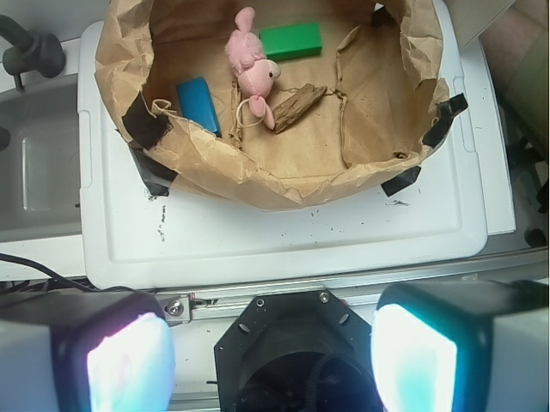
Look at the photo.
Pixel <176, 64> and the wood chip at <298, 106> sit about 137 mm from each other.
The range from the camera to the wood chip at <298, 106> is 273 mm.
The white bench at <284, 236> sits 280 mm from the camera.
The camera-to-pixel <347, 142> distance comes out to 273 mm.
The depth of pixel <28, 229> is 304 mm.
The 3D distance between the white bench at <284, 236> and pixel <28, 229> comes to 288 mm.
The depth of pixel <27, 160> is 314 mm.
